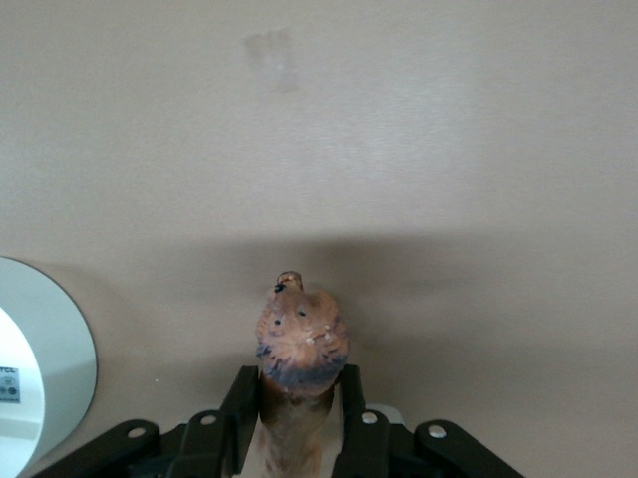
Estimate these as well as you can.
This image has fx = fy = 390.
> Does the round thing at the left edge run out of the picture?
Yes, part of it is cut off by the left edge.
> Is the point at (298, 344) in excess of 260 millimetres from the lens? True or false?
False
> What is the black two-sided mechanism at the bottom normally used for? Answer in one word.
Gripping
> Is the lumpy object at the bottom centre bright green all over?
No, it is mostly orange-brown with some dark blue patches.
